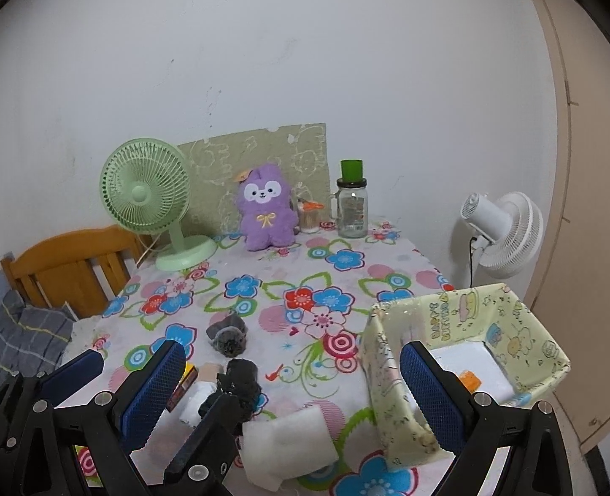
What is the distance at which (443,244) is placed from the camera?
0.843m

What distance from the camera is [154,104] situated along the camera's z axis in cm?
55.4

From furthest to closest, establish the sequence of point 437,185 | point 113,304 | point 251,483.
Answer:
point 437,185
point 113,304
point 251,483

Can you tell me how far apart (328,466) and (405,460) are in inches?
3.39

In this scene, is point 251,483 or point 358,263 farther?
point 358,263

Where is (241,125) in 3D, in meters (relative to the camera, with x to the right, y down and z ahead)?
(-0.163, -0.328, 0.624)

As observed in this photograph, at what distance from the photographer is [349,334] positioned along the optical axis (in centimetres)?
35.4

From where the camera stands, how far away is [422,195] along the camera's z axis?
0.760 metres

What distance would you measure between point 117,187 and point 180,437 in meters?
0.475

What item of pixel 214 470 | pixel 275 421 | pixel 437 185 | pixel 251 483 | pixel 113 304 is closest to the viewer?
pixel 214 470

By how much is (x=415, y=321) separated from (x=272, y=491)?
0.762 feet

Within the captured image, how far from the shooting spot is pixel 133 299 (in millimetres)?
474

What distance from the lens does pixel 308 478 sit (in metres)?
0.176

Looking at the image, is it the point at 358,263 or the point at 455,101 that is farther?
the point at 455,101

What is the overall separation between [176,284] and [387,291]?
0.434 metres

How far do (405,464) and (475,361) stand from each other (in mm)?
188

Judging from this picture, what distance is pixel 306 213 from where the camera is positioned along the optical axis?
65.8 centimetres

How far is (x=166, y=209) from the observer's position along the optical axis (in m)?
0.483

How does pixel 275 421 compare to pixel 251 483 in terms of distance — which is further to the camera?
pixel 275 421

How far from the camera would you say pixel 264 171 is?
2.149 ft

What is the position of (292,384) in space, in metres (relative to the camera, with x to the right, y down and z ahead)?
(-0.013, 0.165, 0.285)

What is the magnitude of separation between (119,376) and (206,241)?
0.426 metres

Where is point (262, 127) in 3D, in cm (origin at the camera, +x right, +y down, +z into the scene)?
(-11.0, -32.3, 63.4)
